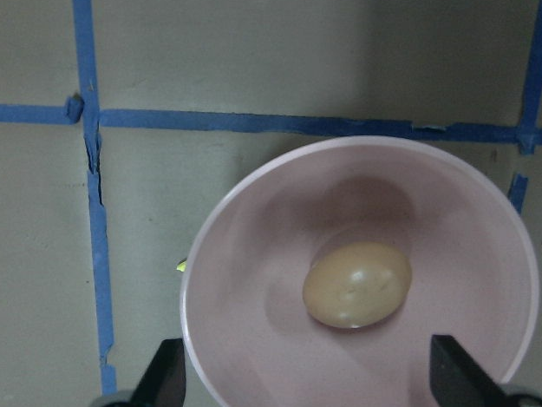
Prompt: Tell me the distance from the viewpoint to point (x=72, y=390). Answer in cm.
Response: 26.7 centimeters

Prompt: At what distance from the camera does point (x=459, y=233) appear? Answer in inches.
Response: 7.5 inches

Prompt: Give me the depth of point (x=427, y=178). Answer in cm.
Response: 18.0 centimeters

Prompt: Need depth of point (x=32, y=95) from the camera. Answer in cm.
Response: 21.8 centimeters

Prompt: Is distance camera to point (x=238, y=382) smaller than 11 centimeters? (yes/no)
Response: no

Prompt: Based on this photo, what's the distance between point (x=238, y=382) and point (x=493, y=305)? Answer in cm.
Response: 12.3 centimeters

